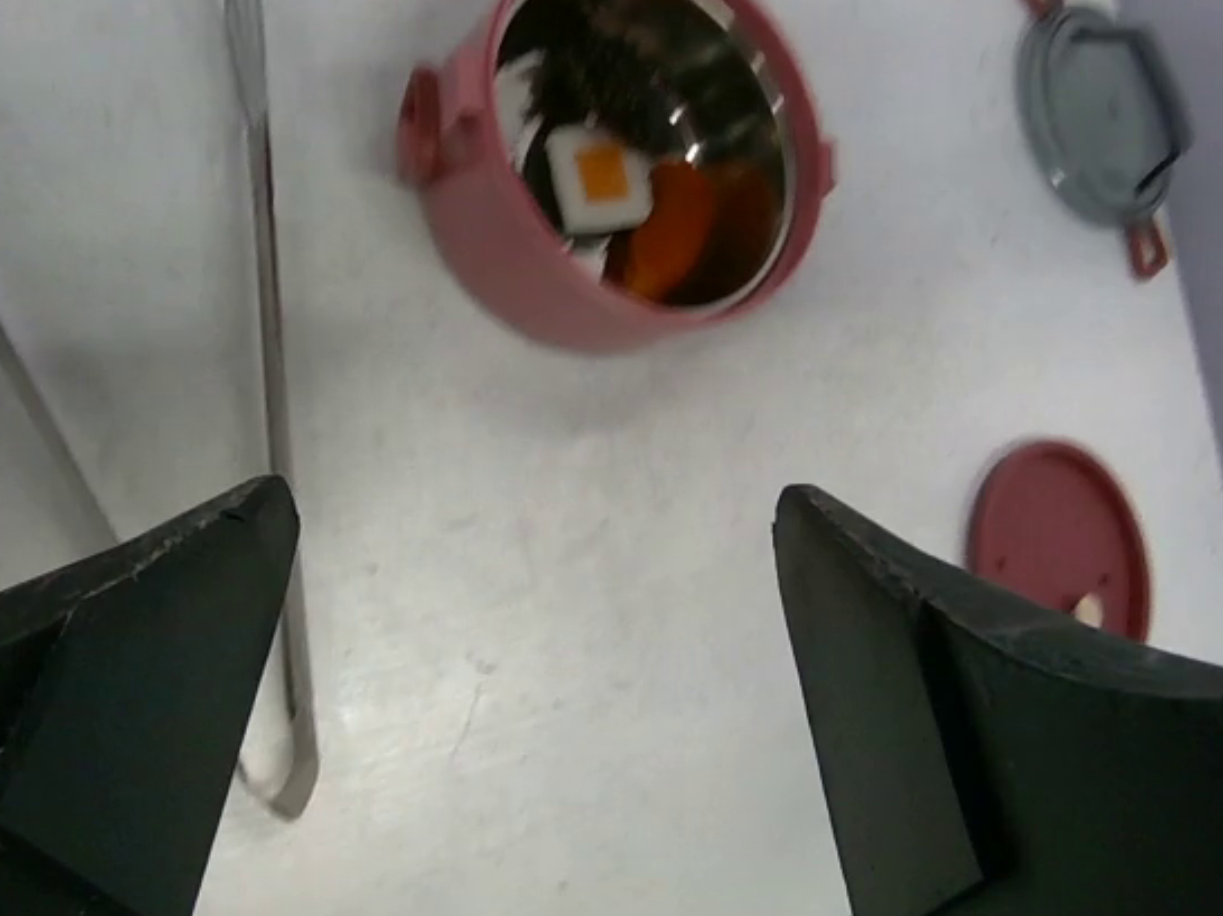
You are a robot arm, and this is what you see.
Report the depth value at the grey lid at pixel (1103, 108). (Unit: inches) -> 21.3 inches
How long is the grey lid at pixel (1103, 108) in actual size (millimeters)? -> 140 millimeters
